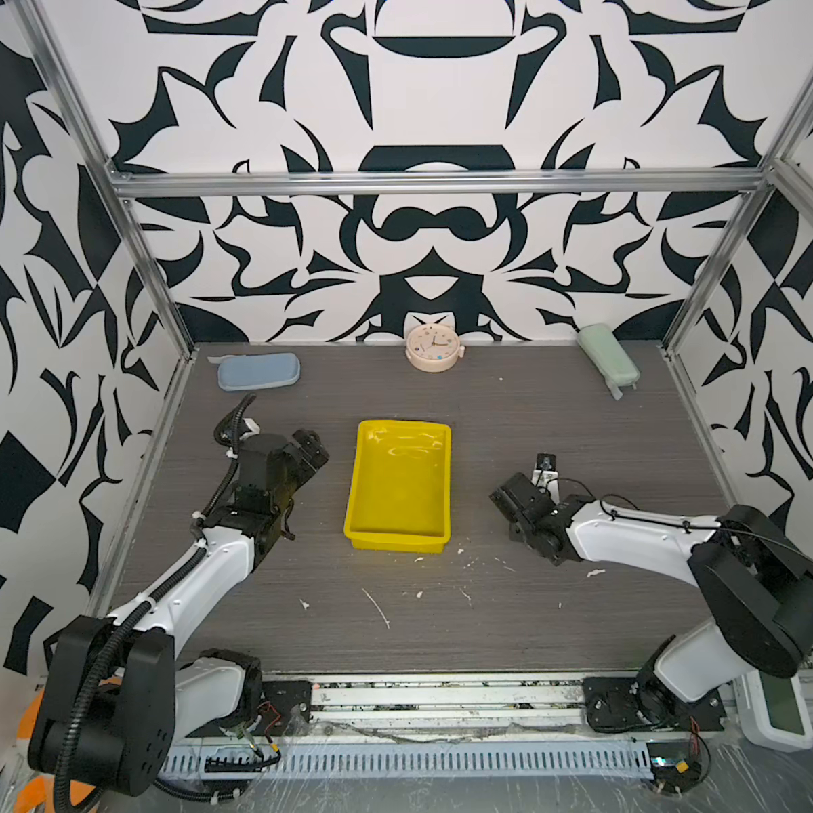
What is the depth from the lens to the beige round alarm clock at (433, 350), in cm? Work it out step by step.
Edge pixels: (414, 331), (452, 369)
True size: about 13.0 cm
Apparent size = sqrt((452 - 414)^2 + (369 - 331)^2) = 54 px
Focal length: about 510 px
Depth = focal length * true size / apparent size = 510 * 13.0 / 54 = 122.8 cm
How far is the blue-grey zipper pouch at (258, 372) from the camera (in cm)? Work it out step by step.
Edge pixels: (216, 373), (300, 370)
True size: about 19.0 cm
Apparent size = sqrt((300 - 216)^2 + (373 - 370)^2) = 84 px
Depth = focal length * true size / apparent size = 510 * 19.0 / 84 = 115.4 cm
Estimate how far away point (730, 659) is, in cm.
52.6
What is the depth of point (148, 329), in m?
1.132
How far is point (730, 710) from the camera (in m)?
0.751
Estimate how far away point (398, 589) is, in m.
0.870
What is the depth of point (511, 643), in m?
0.813
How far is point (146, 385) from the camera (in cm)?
112.4
